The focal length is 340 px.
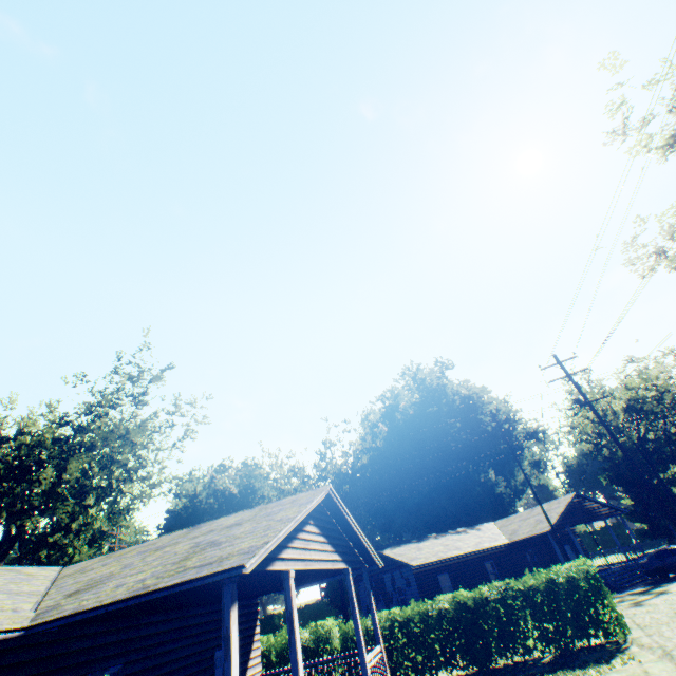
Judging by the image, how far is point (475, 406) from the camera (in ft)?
174

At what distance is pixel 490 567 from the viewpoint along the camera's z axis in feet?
102

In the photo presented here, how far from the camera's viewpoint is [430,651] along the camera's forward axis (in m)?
14.7

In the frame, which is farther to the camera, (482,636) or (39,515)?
(39,515)

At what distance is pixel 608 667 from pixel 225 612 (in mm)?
13953

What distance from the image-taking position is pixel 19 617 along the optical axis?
636 cm

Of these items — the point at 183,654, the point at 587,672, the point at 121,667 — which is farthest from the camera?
the point at 587,672

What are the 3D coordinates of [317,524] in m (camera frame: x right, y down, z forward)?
(-0.65, 5.85, 10.61)

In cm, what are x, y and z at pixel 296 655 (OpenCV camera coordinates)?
(-88, 666, 709)

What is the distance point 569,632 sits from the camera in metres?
13.8

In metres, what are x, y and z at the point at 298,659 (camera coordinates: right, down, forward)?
(-0.83, 6.70, 7.04)

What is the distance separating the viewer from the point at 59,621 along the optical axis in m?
5.93

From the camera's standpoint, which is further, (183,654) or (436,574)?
(436,574)

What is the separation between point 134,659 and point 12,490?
3038 cm

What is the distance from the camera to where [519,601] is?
14781 millimetres

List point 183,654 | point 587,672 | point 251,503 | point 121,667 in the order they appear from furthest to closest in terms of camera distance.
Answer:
1. point 251,503
2. point 587,672
3. point 183,654
4. point 121,667

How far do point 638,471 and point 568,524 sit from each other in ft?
54.2

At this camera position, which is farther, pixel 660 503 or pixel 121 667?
pixel 660 503

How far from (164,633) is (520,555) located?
1232 inches

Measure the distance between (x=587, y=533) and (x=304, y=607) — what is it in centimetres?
6038

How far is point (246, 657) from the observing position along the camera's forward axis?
41.9 feet

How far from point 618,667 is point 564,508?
1945cm

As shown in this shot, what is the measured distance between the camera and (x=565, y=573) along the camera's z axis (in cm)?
1531
